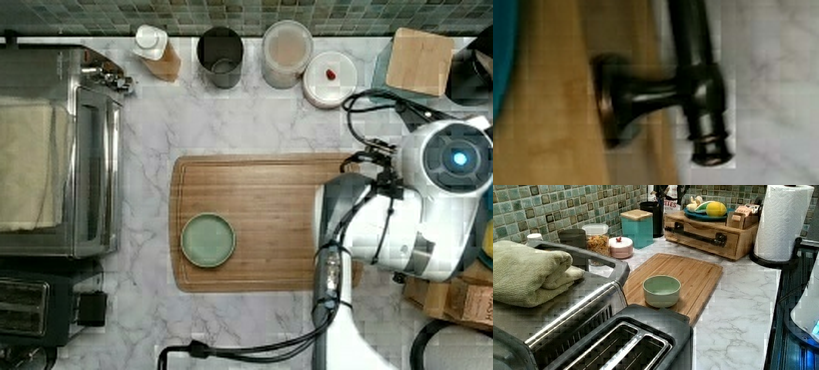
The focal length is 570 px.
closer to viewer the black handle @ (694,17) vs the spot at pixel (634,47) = The black handle @ (694,17).
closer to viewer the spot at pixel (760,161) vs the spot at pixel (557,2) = The spot at pixel (557,2).
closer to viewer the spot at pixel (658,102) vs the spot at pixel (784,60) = The spot at pixel (658,102).
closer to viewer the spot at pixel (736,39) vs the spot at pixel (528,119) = The spot at pixel (528,119).
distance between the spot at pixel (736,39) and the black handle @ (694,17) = 9.3 cm.
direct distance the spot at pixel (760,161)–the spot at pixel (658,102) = 11.8 cm.
